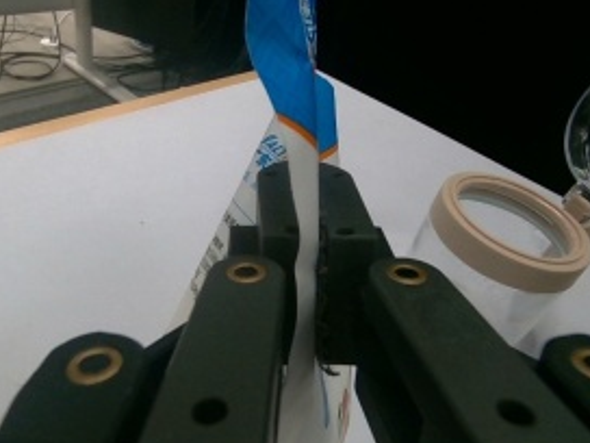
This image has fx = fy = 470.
Measured from the camera, is pixel column 165, row 424 farther than pixel column 42, row 118? Write 1 for yes and 0 for no. 0
Can you estimate how far pixel column 165, row 424 is from pixel column 116, row 27? 208.9 cm
Where along the depth axis is pixel column 530, row 261, counting from the camera? 22.4 cm
What is the depth value of pixel column 165, row 116? 43.6 cm
